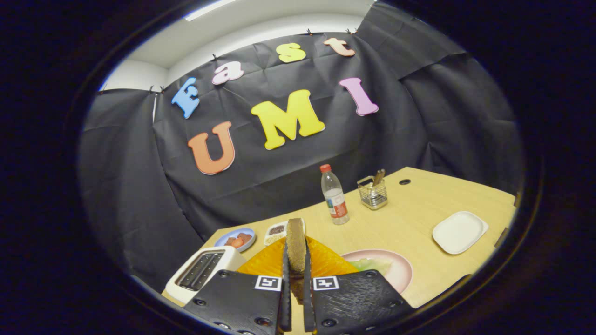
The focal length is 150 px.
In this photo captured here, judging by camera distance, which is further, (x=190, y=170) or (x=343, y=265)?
(x=190, y=170)

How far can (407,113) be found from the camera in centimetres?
77.2

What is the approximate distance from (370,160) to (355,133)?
8.20 inches

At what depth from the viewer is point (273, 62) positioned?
0.732 metres

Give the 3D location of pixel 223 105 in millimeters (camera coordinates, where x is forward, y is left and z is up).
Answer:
(751, 491, 458)

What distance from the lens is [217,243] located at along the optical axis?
0.502 metres

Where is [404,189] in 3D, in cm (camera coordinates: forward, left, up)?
(50.5, -42.0, -9.4)

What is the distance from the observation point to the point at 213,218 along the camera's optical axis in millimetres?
796

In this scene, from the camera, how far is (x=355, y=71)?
2.477 feet

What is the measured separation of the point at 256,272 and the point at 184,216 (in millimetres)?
986

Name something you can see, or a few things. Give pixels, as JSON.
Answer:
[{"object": "pink plate", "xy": [400, 274]}, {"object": "bread slice", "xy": [295, 242]}]

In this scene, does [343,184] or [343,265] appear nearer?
[343,265]

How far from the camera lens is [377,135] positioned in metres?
0.834

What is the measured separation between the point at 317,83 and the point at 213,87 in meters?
0.691

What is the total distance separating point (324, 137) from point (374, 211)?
53.7cm

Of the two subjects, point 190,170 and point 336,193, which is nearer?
point 336,193

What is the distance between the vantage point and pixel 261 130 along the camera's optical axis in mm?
795

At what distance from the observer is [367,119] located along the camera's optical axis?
0.817m
